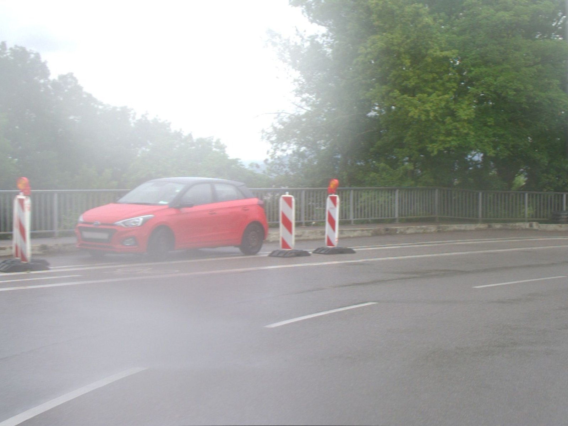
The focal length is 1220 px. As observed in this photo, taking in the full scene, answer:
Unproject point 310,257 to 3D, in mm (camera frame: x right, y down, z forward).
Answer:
(496, 843, 22944)

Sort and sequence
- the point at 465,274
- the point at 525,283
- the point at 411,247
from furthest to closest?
the point at 411,247 → the point at 465,274 → the point at 525,283

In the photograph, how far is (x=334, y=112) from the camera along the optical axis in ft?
134

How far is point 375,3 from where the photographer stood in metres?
39.1

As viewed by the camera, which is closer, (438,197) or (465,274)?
(465,274)

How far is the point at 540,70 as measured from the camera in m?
34.6

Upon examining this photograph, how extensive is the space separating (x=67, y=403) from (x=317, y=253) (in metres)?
15.7

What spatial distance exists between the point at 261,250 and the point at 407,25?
1387cm

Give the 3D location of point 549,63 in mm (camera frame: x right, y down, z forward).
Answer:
(8231, -4614, 37765)

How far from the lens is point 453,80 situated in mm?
40163

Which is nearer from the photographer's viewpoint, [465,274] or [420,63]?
[465,274]

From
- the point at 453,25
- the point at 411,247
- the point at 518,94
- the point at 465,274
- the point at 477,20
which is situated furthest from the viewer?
the point at 453,25

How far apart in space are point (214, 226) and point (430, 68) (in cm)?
1478

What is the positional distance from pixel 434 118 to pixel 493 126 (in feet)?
7.91

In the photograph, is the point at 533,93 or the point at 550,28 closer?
the point at 533,93

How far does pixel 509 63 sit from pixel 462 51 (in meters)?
2.75

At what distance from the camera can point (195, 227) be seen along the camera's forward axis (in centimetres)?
2198

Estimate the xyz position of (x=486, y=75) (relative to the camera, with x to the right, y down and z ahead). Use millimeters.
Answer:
(5766, -3886, 34567)

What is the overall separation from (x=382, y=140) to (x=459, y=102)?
19.3 ft

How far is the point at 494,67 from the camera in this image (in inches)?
1381

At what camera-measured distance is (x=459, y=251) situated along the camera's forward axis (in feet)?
84.1

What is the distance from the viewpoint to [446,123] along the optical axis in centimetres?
3534

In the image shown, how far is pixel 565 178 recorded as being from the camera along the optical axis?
127 feet
